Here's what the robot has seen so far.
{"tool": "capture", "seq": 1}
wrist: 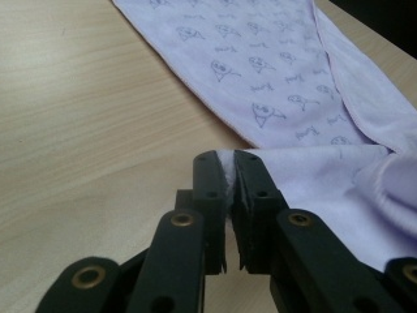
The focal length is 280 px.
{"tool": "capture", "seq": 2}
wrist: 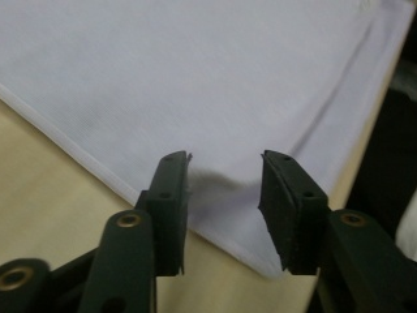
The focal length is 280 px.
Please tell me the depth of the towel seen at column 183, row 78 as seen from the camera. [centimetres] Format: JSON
{"value_cm": 20.5}
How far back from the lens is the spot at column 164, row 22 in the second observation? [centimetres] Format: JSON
{"value_cm": 22.9}
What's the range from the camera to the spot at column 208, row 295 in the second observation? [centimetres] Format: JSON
{"value_cm": 13.8}
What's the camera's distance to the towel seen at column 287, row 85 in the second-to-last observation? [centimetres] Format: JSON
{"value_cm": 29.1}
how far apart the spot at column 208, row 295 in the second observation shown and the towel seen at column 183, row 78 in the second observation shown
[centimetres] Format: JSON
{"value_cm": 14.3}
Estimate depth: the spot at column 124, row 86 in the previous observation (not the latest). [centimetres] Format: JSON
{"value_cm": 21.3}
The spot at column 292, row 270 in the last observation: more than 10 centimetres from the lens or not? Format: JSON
{"value": false}
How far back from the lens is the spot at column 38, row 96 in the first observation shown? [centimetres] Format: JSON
{"value_cm": 17.9}
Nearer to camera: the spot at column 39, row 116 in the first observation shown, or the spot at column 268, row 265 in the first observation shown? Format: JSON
{"value": "spot at column 268, row 265 in the first observation shown"}
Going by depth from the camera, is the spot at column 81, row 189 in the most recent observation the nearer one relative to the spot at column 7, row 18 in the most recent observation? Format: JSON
{"value": true}
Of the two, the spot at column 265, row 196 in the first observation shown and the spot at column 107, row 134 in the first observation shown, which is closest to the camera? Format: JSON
{"value": "spot at column 265, row 196 in the first observation shown"}
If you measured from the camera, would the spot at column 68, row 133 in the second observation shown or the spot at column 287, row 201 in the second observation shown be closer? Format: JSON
{"value": "spot at column 287, row 201 in the second observation shown"}
